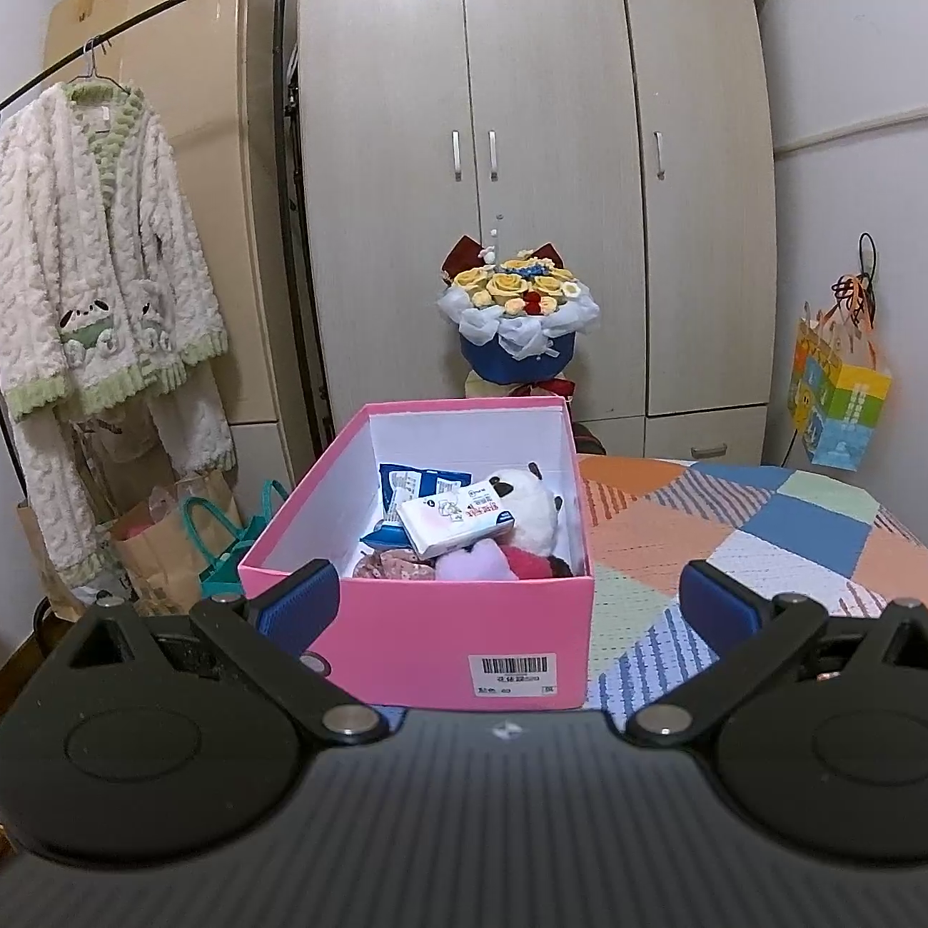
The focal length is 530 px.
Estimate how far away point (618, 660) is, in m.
0.346
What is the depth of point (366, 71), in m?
0.871
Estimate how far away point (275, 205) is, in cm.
114.9
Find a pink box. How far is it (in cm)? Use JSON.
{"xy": [404, 642], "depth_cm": 28.5}
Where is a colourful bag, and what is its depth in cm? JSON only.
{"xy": [221, 575], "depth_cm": 96.8}
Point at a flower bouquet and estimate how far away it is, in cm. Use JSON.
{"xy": [519, 314], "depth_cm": 82.8}
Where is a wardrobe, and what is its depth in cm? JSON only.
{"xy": [606, 130], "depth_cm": 96.9}
